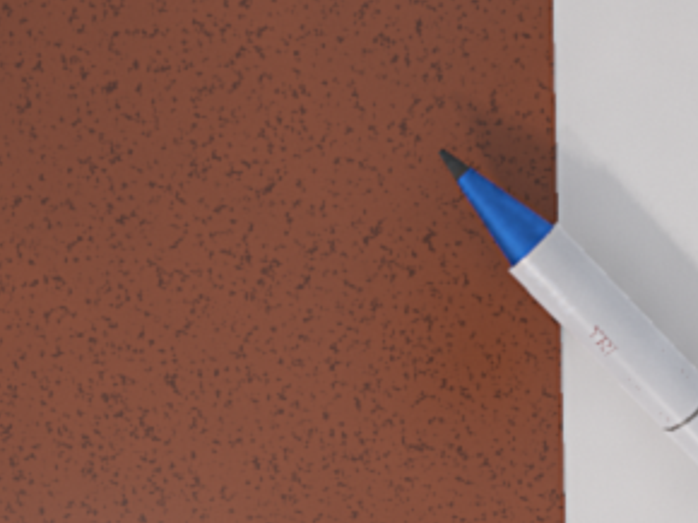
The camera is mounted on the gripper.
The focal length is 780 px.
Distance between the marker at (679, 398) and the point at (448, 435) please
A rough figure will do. Somewhere around 6 centimeters.
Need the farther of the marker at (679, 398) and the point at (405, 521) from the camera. Probably the point at (405, 521).
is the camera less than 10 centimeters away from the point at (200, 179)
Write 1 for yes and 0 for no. 0
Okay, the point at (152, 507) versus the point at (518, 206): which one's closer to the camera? The point at (518, 206) is the nearer one.
